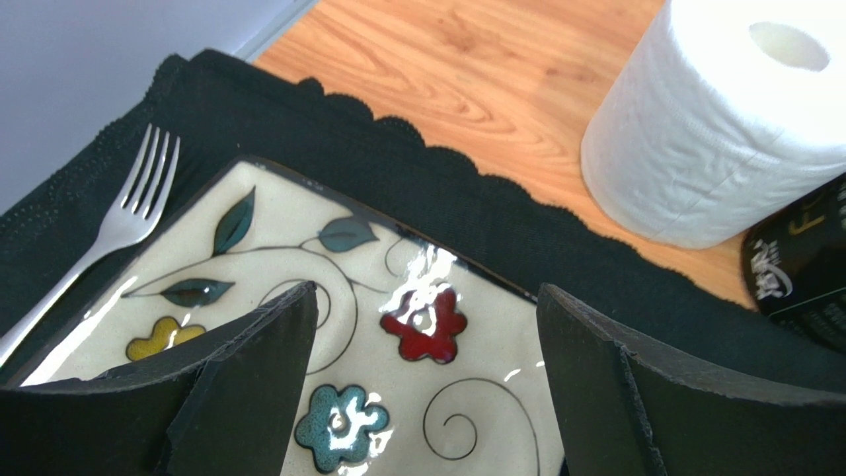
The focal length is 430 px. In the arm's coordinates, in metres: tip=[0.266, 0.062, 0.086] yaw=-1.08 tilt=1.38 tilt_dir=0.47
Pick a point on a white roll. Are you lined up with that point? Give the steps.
White roll: pixel (715, 139)
Going straight down, the gripper lands at: (415, 341)
Offset right in the image ≈ 0.123 m
Offset up in the image ≈ 0.073 m
Image right, in the arm's axes = (cos(yaw), sin(yaw)) = (cos(-1.08), sin(-1.08)) = (0.471, -0.882)
Image up, in the arm's axes = (-sin(yaw), cos(yaw)) = (0.882, 0.471)
Move = offset right × image right + offset up × image up = 0.123 × (0.471, -0.882) + 0.073 × (0.882, 0.471) = (0.122, -0.074) m
Goal = tip + move = (0.266, 0.062) + (0.122, -0.074) = (0.388, -0.012) m
Length of the move = √(0.122² + (-0.074)²) = 0.143 m
Lined up (within 0.02 m)? 0.143 ≥ 0.02, so no
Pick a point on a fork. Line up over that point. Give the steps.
Fork: pixel (133, 213)
Going straight down, the gripper lands at: (415, 341)
Offset right in the image ≈ -0.150 m
Offset up in the image ≈ 0.063 m
Image right, in the arm's axes = (cos(yaw), sin(yaw)) = (cos(-1.08), sin(-1.08)) = (0.471, -0.882)
Image up, in the arm's axes = (-sin(yaw), cos(yaw)) = (0.882, 0.471)
Move = offset right × image right + offset up × image up = -0.150 × (0.471, -0.882) + 0.063 × (0.882, 0.471) = (-0.015, 0.162) m
Goal = tip + move = (0.266, 0.062) + (-0.015, 0.162) = (0.251, 0.224) m
Length of the move = √((-0.015)² + 0.162²) = 0.163 m
Lined up to begin with (within 0.02 m)? 0.163 ≥ 0.02, so no
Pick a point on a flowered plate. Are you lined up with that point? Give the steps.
Flowered plate: pixel (427, 402)
Going straight down, the gripper lands at: (415, 341)
Offset right in the image ≈ 0.006 m
Offset up in the image ≈ -0.026 m
Image right, in the arm's axes = (cos(yaw), sin(yaw)) = (cos(-1.08), sin(-1.08)) = (0.471, -0.882)
Image up, in the arm's axes = (-sin(yaw), cos(yaw)) = (0.882, 0.471)
Move = offset right × image right + offset up × image up = 0.006 × (0.471, -0.882) + (-0.026) × (0.882, 0.471) = (-0.020, -0.018) m
Goal = tip + move = (0.266, 0.062) + (-0.020, -0.018) = (0.246, 0.044) m
Length of the move = √((-0.020)² + (-0.018)²) = 0.027 m
Lined up (within 0.02 m)? 0.027 ≥ 0.02, so no
